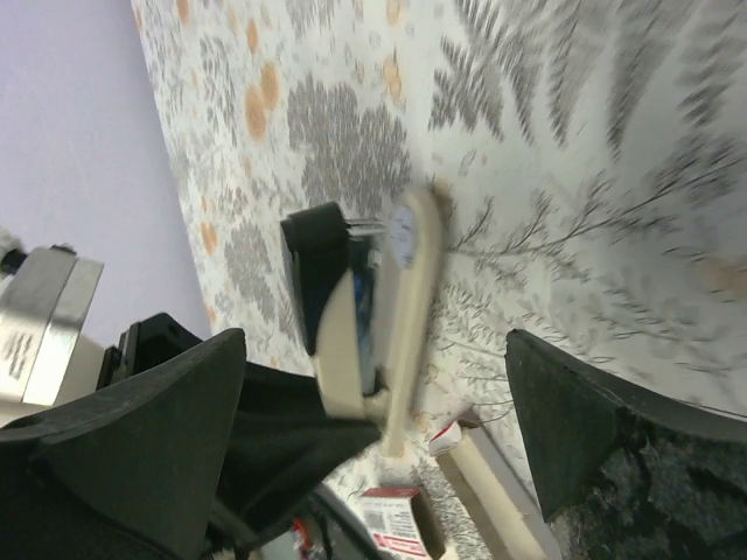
[request] lateral delta fingertips to the cloth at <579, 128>
[reply] Just about 6 cm right.
[request] Along the line the hand is pointing, how far ahead of the fingertips does the cloth lie?
[reply] About 5 cm, forward only.
[request] What's the spacing between the jaw tips and the stapler at <362, 274>?
[reply] Distance is 7 cm.
